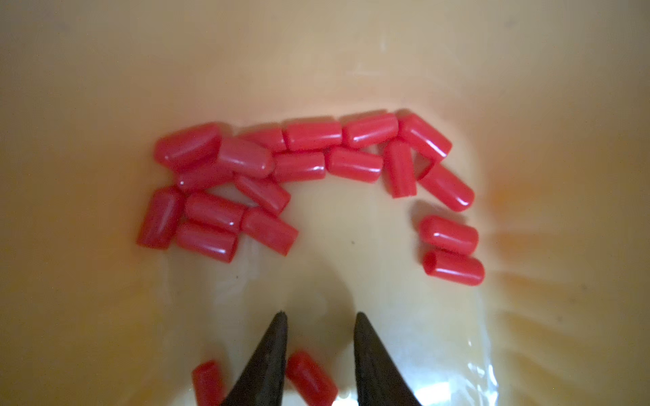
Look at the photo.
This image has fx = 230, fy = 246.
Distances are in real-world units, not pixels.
Prompt: How far is point (231, 213) to point (347, 354)?
Response: ~7.3 cm

Prompt: What is the depth value of point (221, 176)?
Response: ~8.7 cm

Prompt: how far away is point (170, 280) from the camera in this shot
Response: ~9.2 cm

